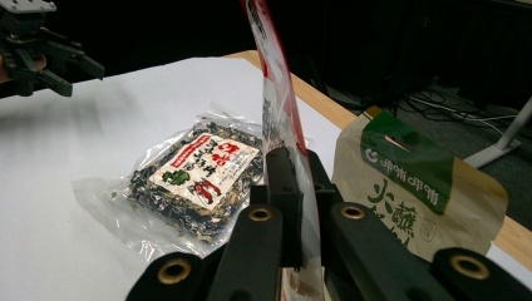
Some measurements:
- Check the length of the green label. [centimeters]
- Around 7.1 cm.
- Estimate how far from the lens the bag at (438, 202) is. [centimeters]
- Around 15.9 cm.
